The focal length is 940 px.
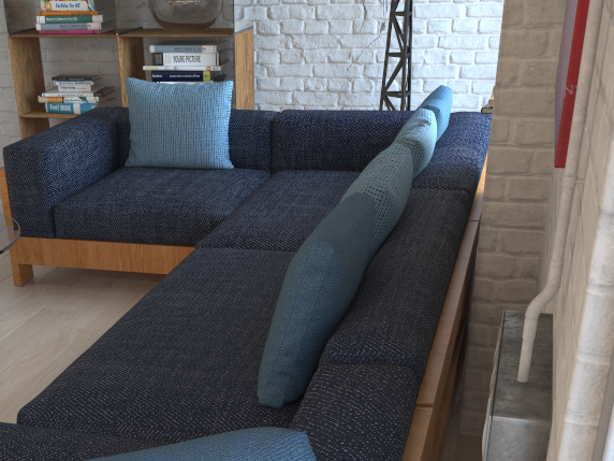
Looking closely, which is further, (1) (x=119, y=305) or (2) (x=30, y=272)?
(2) (x=30, y=272)

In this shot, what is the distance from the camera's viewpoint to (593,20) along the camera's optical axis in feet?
3.98

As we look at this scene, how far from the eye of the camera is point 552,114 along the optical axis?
268 centimetres

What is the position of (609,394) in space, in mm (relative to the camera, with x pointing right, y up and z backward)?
(307, -166, -969)

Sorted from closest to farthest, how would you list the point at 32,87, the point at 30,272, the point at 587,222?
the point at 587,222
the point at 30,272
the point at 32,87

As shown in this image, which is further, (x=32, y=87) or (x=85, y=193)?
(x=32, y=87)

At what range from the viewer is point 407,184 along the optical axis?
3.04m

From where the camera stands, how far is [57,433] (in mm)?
2118

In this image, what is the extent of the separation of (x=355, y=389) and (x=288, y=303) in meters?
0.41

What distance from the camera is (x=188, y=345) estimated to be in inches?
101

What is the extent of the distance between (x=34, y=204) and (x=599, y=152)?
3.43 m

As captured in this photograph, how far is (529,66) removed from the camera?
8.73ft

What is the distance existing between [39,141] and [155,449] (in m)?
2.95

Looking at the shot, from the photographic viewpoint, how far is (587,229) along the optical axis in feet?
3.59

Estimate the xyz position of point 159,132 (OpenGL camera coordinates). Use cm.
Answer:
(-70, 45, -464)

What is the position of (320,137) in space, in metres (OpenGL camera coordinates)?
(0.06, 0.42, -4.64)

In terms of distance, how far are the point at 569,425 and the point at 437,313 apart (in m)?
1.32

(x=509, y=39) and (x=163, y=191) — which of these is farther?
(x=163, y=191)

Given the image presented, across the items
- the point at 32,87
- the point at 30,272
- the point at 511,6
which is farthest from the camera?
the point at 32,87

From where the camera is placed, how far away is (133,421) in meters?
2.22

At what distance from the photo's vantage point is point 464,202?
3.21 meters

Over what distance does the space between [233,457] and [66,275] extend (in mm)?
3208

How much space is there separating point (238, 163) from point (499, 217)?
2.18m
